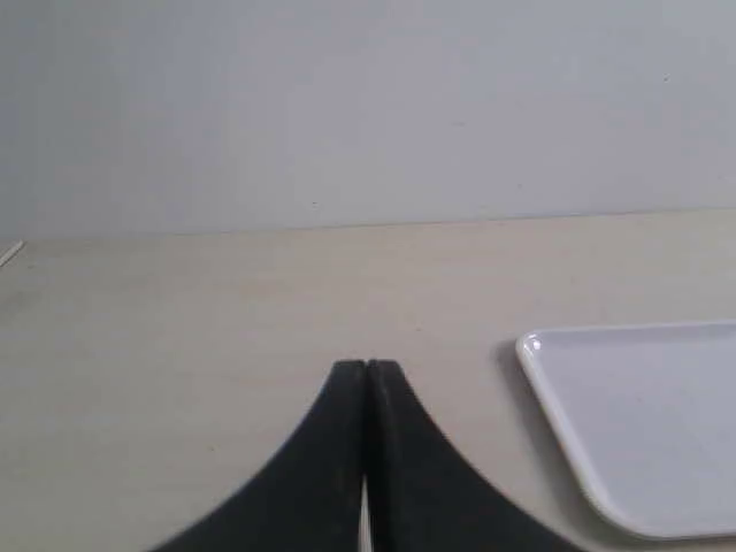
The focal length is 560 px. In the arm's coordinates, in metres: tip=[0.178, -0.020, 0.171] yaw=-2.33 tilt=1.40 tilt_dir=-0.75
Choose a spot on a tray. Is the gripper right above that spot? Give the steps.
Tray: pixel (644, 420)
Where the gripper would land: below the picture
Gap right in the picture ≈ 0.180 m
Gap up in the picture ≈ 0.193 m
Picture right, in the arm's axes = (cos(yaw), sin(yaw)) = (cos(-2.33), sin(-2.33)) = (-0.688, -0.725)
Picture up, in the arm's axes = (-sin(yaw), cos(yaw)) = (0.725, -0.688)
Move = gap right × picture right + gap up × picture up = 0.180 × (-0.688, -0.725) + 0.193 × (0.725, -0.688) = (0.016, -0.263) m
Goal = tip + move = (0.178, -0.020) + (0.016, -0.263) = (0.194, -0.283) m
Distance to move = √(0.016² + (-0.263)²) = 0.263 m
Lined up (within 0.02 m)? 0.263 ≥ 0.02, so no
